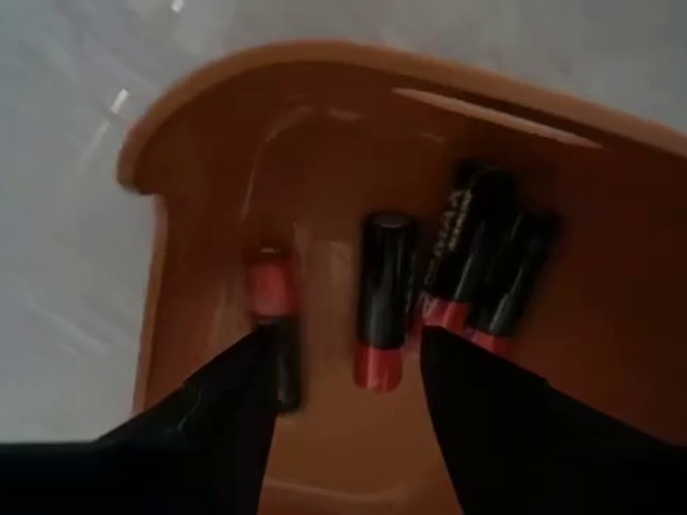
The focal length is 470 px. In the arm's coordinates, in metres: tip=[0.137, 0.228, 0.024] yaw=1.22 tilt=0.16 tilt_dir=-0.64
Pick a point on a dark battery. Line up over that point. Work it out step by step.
Dark battery: pixel (388, 228)
Spot straight below the gripper: (350, 280)
Offset right in the picture ≈ 0.010 m
Offset up in the picture ≈ 0.017 m
Picture right, in the arm's axes = (cos(yaw), sin(yaw)) = (cos(1.22), sin(1.22)) = (0.344, 0.939)
Picture up, in the arm's axes = (-sin(yaw), cos(yaw)) = (-0.939, 0.344)
Move = offset right × picture right + offset up × picture up = 0.010 × (0.344, 0.939) + 0.017 × (-0.939, 0.344) = (-0.013, 0.015) m
Goal = tip + move = (0.137, 0.228) + (-0.013, 0.015) = (0.124, 0.243) m
Distance to move = √((-0.013)² + 0.015²) = 0.01985 m
Already lined up (within 0.02 m)? 0.01985 < 0.02, so yes
